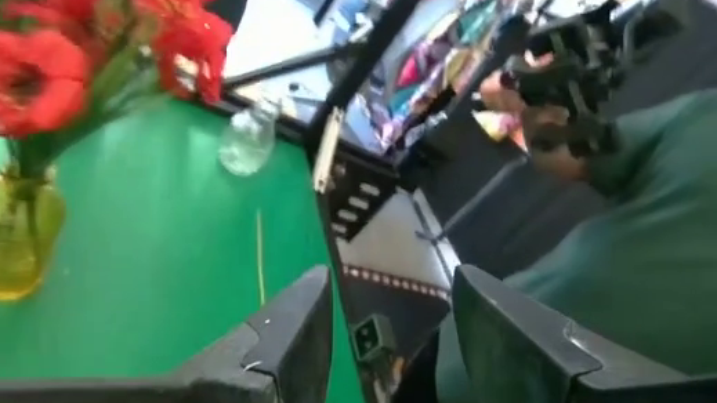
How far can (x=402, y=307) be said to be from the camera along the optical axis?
214.1 centimetres

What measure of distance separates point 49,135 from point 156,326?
0.215m

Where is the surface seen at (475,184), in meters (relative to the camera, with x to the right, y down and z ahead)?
(0.723, -0.106, 2.774)

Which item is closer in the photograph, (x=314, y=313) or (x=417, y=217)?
(x=314, y=313)

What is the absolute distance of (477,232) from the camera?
268.9cm

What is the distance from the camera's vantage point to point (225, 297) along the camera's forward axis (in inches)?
19.98

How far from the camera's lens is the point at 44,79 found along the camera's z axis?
133 millimetres

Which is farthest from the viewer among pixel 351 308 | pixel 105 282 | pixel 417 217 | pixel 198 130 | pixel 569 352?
pixel 417 217

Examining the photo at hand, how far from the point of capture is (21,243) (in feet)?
1.129

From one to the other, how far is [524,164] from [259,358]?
264.7cm

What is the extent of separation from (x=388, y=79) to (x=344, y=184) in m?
2.648

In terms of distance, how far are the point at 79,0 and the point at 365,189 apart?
2.554ft

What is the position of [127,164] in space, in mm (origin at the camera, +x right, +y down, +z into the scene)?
(-293, -46, 562)

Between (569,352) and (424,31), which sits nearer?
(569,352)

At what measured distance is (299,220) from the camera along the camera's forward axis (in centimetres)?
69.2

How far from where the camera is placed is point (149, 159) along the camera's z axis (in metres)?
0.592

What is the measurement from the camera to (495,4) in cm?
278.3

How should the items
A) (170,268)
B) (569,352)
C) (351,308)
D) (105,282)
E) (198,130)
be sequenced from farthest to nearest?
(198,130) > (351,308) > (170,268) > (105,282) > (569,352)

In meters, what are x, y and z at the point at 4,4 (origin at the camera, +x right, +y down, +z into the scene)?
(-0.146, -0.081, 0.182)

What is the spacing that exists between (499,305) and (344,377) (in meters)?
0.488

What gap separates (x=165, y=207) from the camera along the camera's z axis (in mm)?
548

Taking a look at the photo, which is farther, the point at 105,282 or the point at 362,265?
the point at 362,265
